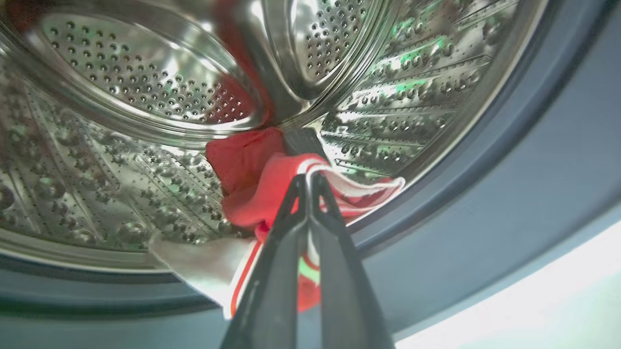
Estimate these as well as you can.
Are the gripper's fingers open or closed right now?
The gripper looks closed, with its finger tips close together at the cloth.
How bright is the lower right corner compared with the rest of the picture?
The lower right corner is much brighter than the rest, looking almost washed out to white.
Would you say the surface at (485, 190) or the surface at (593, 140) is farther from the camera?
surface at (485, 190)
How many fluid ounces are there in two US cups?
Two US cups hold 16 US fluid ounces.
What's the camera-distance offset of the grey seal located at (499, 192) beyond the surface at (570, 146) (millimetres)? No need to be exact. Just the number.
34
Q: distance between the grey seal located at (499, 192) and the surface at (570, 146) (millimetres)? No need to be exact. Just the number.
46
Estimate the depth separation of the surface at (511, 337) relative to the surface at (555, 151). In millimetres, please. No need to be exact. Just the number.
67
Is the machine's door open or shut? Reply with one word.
Open
